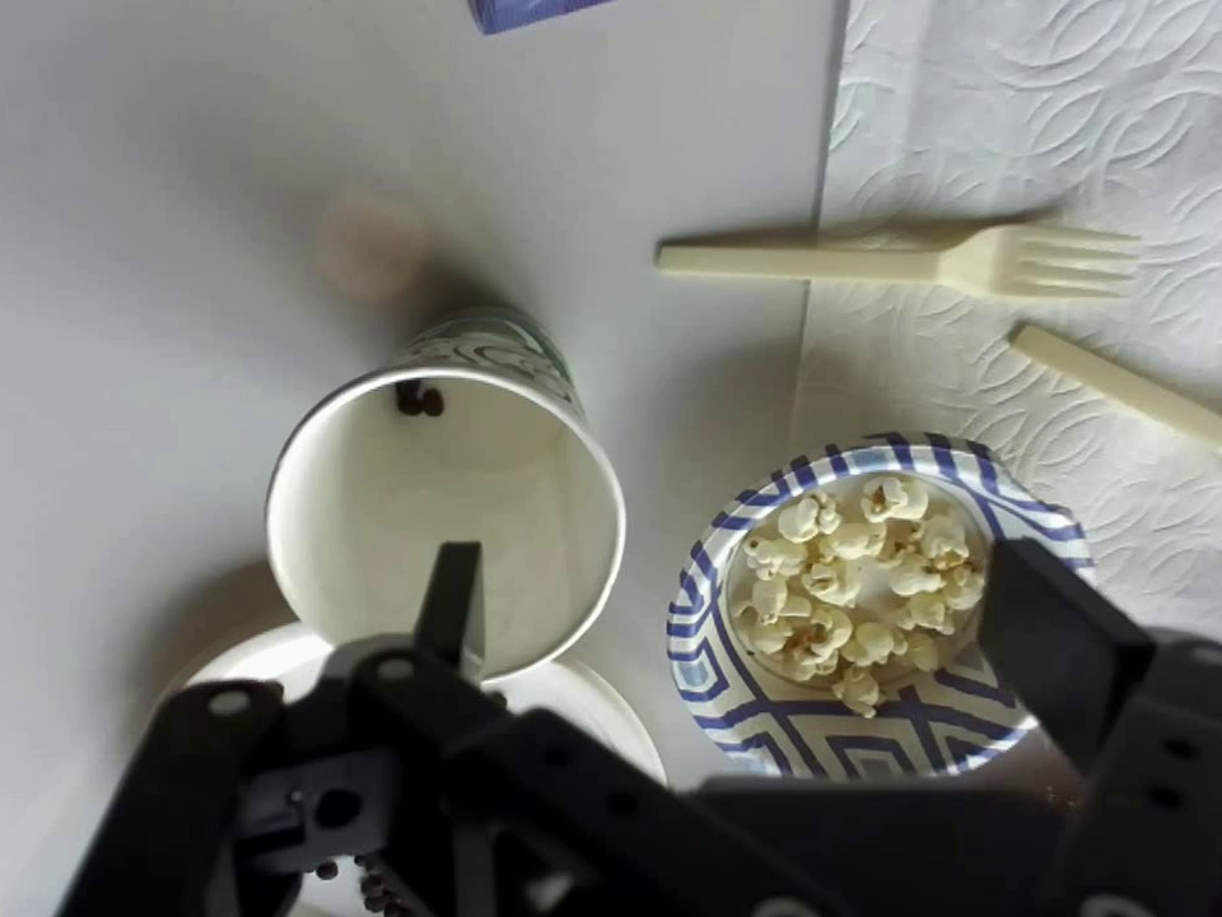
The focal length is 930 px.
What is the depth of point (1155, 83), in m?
0.28
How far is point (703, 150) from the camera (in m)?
0.29
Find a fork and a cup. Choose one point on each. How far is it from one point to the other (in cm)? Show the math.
Fork: at (889, 261), depth: about 29.7 cm
Cup: at (456, 496), depth: about 32.3 cm
Gap in the image plane: about 16.0 cm
Depth gap = 32.3 - 29.7 = 2.6 cm
Total distance = sqrt(gap in the image plane^2 + depth gap^2) = sqrt(16.0^2 + 2.6^2) = 16.2 cm
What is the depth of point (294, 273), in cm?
31.3
